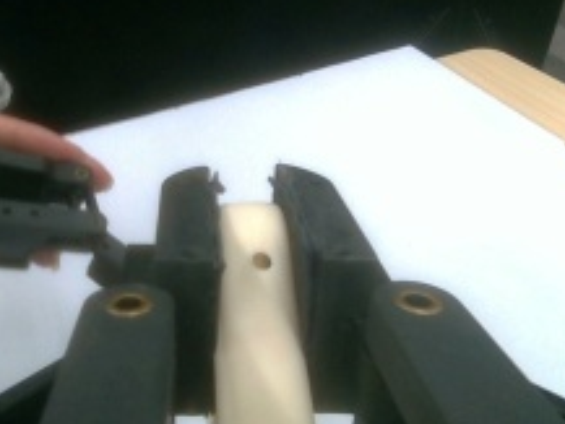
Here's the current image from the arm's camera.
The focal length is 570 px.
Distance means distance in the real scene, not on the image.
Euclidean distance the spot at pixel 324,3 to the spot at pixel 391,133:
76.8 cm
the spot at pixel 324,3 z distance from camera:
115.0 cm
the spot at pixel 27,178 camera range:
20.8 cm
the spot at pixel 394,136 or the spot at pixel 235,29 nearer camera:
the spot at pixel 394,136
